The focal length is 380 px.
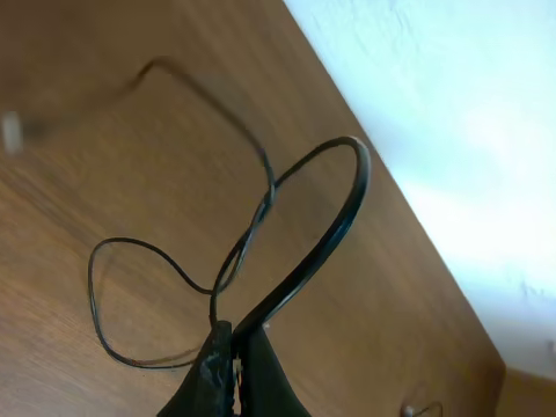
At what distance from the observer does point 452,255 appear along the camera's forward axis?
2.669 feet

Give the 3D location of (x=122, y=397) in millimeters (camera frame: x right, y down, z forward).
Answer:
(-158, 193, 367)

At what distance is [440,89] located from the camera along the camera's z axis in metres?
0.526

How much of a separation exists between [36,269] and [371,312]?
525 millimetres

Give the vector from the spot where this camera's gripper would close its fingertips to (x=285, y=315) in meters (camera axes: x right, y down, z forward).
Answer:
(0.018, 0.115, 0.429)

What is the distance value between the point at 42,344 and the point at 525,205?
680mm

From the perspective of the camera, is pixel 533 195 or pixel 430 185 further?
pixel 430 185

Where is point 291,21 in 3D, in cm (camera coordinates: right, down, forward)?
(1.8, -26.5, 53.6)

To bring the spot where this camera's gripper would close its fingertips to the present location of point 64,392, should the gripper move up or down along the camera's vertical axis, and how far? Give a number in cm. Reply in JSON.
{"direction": "down", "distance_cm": 13.7}

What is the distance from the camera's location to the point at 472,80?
0.495m

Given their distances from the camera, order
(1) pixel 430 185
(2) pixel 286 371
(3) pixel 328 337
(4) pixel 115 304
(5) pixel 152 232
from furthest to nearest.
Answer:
1. (1) pixel 430 185
2. (3) pixel 328 337
3. (2) pixel 286 371
4. (5) pixel 152 232
5. (4) pixel 115 304

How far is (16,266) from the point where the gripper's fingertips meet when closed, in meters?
0.303

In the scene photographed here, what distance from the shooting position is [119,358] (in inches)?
14.43

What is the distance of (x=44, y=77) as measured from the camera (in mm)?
321

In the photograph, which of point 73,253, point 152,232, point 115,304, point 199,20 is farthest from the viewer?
point 199,20

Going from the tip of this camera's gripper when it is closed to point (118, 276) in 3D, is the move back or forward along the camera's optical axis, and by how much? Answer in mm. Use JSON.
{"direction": "forward", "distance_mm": 271}

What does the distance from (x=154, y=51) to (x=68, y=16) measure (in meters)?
0.087

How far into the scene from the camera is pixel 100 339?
1.159ft

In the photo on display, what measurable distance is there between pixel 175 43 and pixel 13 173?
21.9 centimetres

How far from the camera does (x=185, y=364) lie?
41.7 centimetres

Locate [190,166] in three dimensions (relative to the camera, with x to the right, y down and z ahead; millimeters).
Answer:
(-100, -48, 423)

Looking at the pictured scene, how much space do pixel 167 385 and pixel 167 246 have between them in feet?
0.501

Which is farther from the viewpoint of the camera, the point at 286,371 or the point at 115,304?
the point at 286,371

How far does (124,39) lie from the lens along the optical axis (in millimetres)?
371

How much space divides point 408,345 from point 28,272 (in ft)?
2.209

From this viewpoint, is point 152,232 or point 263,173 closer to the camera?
point 152,232

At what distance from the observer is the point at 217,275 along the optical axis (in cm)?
44.7
